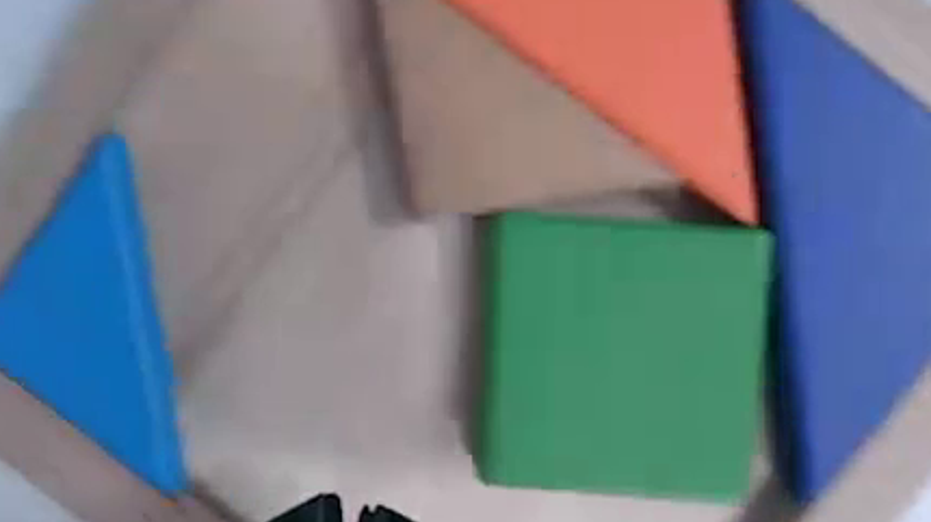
> How wide should I open the fingers to get around the green square?
A: 1.0 inches
B: 1.5 inches
B
> So how far away from us is the light blue triangle at x=89, y=310 in this picture?
A: 10.9 inches
B: 2.4 inches
C: 5.1 inches
C
> What's the distance between the dark blue triangle at x=877, y=235 and the square wooden tray at x=263, y=191?
A: 6.1 inches
B: 0.8 inches
C: 3.1 inches
D: 1.6 inches
C
